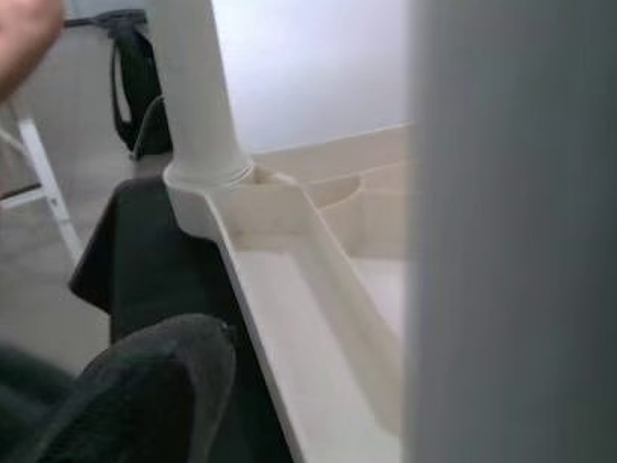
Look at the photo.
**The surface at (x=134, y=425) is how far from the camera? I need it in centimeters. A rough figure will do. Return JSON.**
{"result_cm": 7}

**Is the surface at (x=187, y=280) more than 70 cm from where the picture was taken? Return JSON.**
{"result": false}

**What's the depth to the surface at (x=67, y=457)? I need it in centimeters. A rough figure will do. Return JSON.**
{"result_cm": 7}

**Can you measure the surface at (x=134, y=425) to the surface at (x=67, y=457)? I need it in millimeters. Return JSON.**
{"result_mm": 8}

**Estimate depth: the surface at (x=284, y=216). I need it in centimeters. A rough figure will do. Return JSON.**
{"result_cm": 34}

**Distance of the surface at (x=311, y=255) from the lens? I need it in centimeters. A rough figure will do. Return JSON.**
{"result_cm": 32}

